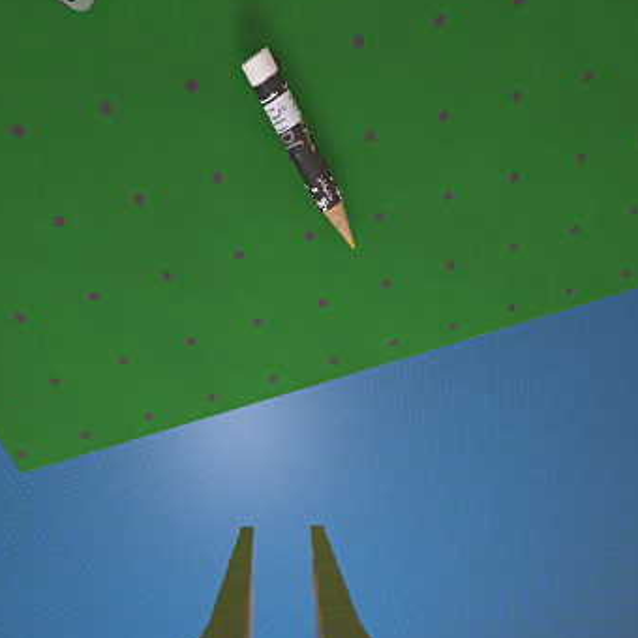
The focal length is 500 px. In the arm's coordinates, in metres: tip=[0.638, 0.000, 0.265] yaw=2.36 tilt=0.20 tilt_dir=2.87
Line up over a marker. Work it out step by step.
Marker: at (297, 137)
Where the gripper would land: (211, 260)
Gap right in the picture ~ 0.056 m
Gap up in the picture ~ 0.074 m
Picture right, in the arm's axes = (cos(yaw), sin(yaw)) = (cos(2.36), sin(2.36)) = (-0.710, 0.704)
Picture up, in the arm's axes = (-sin(yaw), cos(yaw)) = (-0.704, -0.710)
Move = gap right * picture right + gap up * picture up = 0.056 * (-0.710, 0.704) + 0.074 * (-0.704, -0.710) = (-0.092, -0.013) m
Target = tip + move = (0.638, 0.000) + (-0.092, -0.013) = (0.546, -0.013) m
Distance to move = sqrt((-0.092)**2 + (-0.013)**2) = 0.093 m
Lined up already (within 0.02 m)? 0.093 >= 0.02, so no
